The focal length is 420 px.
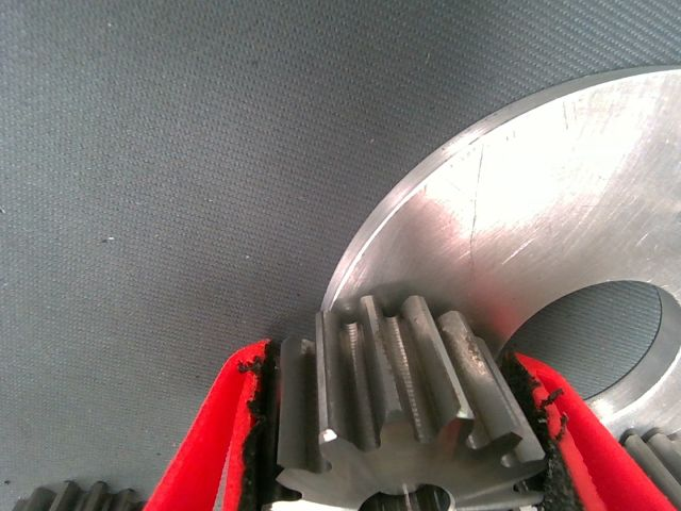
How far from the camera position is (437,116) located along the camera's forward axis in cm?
7.9

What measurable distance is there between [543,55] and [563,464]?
71 mm

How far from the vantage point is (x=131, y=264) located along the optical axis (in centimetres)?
8.9

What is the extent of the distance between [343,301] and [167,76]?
0.180ft

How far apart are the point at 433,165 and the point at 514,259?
0.027m

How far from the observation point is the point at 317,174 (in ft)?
0.271

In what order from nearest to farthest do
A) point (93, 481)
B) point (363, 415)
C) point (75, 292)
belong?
point (363, 415) → point (75, 292) → point (93, 481)

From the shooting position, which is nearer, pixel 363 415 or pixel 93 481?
pixel 363 415

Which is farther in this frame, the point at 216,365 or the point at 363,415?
the point at 216,365

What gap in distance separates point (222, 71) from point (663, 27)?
3.17 inches

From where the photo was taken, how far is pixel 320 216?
0.285 feet

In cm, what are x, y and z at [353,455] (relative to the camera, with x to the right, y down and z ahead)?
(0.1, 3.0, 6.4)

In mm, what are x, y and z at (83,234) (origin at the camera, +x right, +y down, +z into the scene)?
(-54, -5, 85)

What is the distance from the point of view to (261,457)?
0.068 metres

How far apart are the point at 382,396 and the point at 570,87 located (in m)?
0.065

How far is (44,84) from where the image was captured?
0.071 metres

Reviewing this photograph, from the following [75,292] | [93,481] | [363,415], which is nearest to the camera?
[363,415]

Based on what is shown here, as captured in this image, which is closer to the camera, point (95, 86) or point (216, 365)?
point (95, 86)

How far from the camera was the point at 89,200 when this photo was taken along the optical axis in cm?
8.1

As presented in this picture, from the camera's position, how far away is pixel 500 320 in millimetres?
95

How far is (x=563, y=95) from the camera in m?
0.076

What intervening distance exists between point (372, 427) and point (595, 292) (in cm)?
6.6

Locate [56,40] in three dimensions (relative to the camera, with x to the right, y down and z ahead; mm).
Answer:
(-48, -36, 68)
